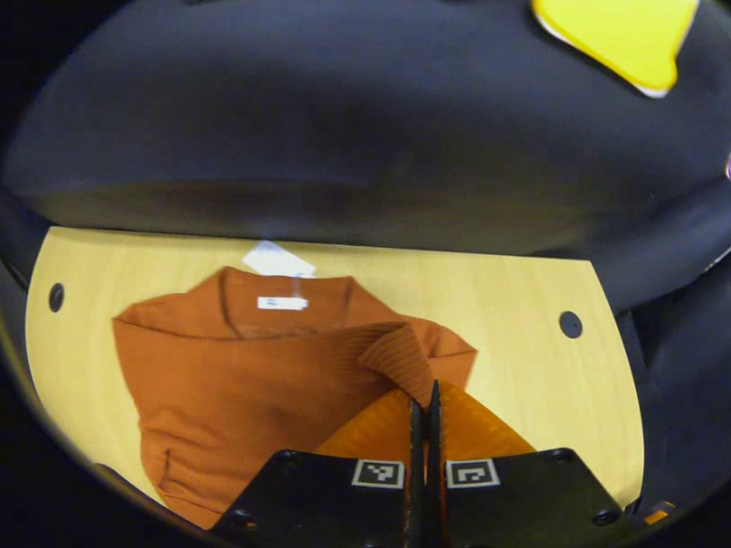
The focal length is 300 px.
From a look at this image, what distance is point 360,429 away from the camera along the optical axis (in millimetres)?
100

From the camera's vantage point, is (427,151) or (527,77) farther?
(427,151)

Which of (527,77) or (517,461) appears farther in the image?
(527,77)

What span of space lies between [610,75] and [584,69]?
0.02 m

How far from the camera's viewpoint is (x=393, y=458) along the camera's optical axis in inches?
3.14

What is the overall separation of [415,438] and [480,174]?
0.608 ft

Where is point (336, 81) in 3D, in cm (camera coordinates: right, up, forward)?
(-2.3, 11.5, 12.3)

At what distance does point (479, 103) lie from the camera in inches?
4.93

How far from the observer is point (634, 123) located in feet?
0.32

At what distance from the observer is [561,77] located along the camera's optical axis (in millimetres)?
93

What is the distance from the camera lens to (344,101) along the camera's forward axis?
0.14 meters

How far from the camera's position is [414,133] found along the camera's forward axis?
0.15 m

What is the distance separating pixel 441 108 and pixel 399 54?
1.77 inches

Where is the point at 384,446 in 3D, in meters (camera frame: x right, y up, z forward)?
(0.003, -0.070, 0.087)

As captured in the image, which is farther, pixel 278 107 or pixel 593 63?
pixel 278 107

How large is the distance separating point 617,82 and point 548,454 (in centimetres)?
20.7

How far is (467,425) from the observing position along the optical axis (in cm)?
9.5
